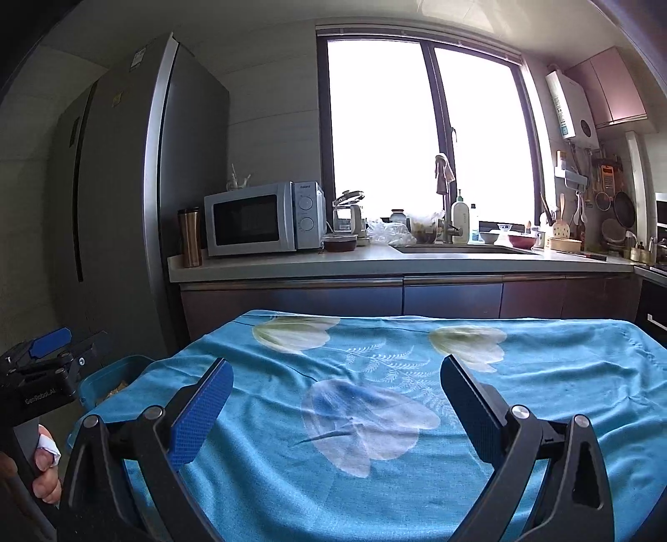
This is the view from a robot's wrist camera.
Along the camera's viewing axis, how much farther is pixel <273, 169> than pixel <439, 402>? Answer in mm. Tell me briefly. It's 927 millimetres farther away.
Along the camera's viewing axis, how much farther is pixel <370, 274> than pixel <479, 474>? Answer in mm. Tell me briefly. It's 565 millimetres farther away.
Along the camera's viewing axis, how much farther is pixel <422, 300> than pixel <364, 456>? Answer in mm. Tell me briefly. It's 524 millimetres farther away.
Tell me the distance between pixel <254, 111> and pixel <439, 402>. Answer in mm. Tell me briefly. It's about 1475 millimetres.
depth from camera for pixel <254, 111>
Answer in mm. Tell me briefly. I'd estimate 1085 millimetres.
